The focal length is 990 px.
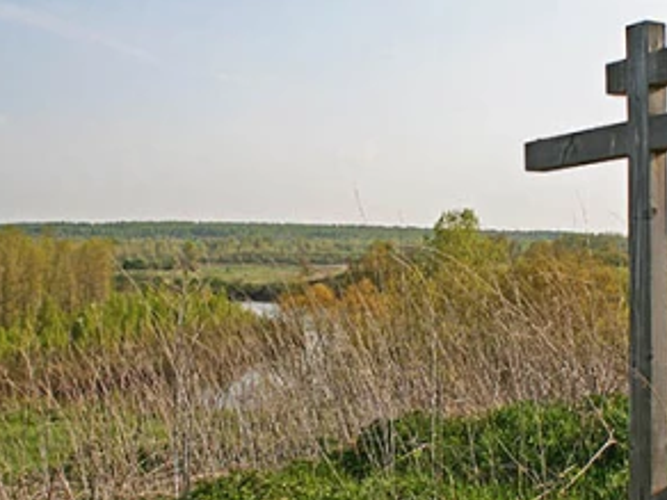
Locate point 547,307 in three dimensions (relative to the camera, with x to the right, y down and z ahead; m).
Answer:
(1.99, 0.53, 9.08)

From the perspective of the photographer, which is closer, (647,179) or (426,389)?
(647,179)

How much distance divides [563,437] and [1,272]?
118 ft

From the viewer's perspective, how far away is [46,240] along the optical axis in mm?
45034

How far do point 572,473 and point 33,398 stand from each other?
3393mm

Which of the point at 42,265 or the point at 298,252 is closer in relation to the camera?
the point at 298,252

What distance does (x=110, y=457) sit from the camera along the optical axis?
6.40 m

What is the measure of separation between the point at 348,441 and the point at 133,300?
75.0 inches

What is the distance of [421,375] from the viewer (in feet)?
25.7

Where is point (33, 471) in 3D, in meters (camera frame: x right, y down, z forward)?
(-1.95, 1.45, 6.47)

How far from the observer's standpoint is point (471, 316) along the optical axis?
30.7 ft

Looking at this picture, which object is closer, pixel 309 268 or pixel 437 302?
pixel 309 268

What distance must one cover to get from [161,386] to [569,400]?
3.06m

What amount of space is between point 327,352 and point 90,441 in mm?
2306

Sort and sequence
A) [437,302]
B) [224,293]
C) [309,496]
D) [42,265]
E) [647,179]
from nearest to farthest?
[647,179] → [309,496] → [224,293] → [437,302] → [42,265]

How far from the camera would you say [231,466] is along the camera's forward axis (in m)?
7.06

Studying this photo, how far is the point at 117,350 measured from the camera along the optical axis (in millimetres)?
7842

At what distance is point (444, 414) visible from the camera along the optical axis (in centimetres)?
729

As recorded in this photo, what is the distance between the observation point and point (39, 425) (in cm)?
571

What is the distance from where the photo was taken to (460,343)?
8264 mm

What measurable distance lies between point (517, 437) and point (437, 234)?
1267cm

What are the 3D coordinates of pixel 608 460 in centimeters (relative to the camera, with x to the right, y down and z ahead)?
(164, 125, 573)

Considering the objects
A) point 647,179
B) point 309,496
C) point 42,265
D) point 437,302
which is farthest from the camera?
point 42,265
